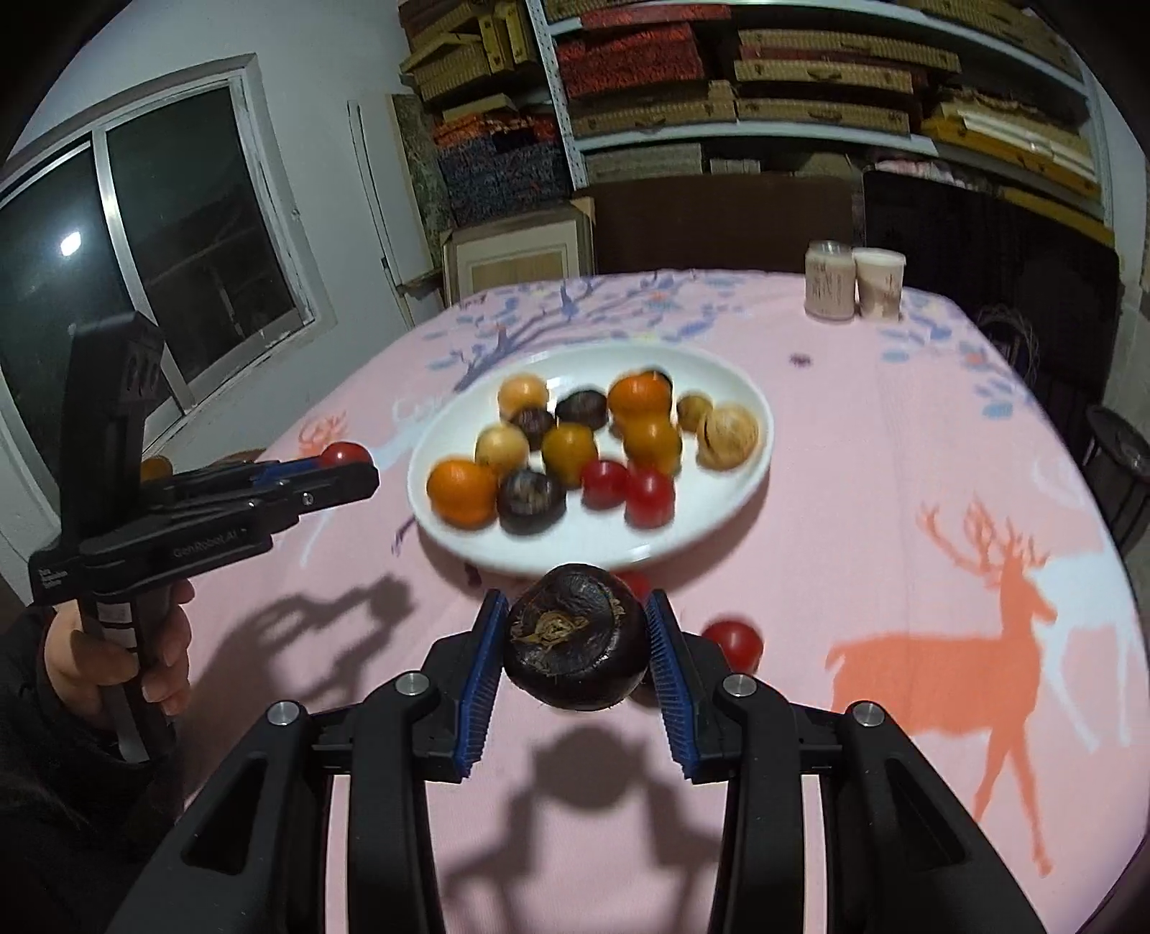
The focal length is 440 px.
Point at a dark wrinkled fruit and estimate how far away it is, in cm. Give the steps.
Pixel: (576, 630)
Opposite edges: (508, 625), (648, 649)
Apparent size = √((648 - 508)² + (649 - 625)²) = 142 px
Actual size ≈ 3.5 cm
Distance = focal length · actual size / apparent size = 440 · 3.5 / 142 = 10.8 cm
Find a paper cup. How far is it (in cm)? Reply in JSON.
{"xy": [876, 267], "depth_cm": 38.1}
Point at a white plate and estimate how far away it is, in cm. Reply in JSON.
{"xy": [601, 364], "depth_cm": 39.1}
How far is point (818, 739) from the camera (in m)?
0.063
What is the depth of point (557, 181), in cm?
131.0
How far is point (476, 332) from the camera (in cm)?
60.4
